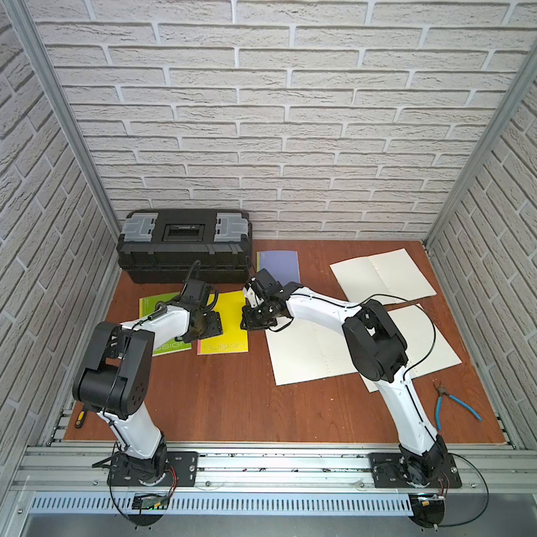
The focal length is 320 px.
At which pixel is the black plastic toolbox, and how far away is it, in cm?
(159, 245), 97.1 cm
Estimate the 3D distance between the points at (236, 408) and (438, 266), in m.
0.915
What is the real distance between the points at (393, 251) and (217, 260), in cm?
65.9
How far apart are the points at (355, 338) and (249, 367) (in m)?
0.426
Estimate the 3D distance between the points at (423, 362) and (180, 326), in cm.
46.3
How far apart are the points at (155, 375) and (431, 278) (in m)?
0.955
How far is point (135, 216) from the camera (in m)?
1.051
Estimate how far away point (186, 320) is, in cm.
68.5
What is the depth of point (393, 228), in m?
1.241
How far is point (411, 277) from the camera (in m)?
1.125
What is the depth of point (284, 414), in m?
0.842
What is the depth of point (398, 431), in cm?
67.5
